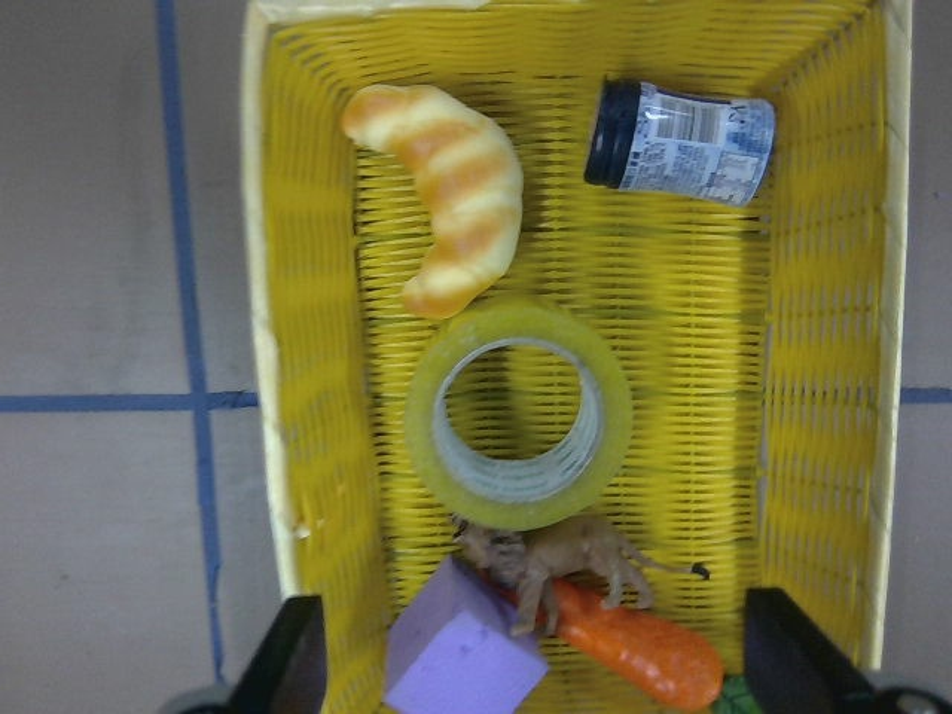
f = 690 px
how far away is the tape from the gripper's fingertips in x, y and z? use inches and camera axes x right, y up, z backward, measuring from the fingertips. 0.3, -0.4, -7.1
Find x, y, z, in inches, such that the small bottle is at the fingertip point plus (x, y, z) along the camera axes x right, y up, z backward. 2.6, 6.0, -5.5
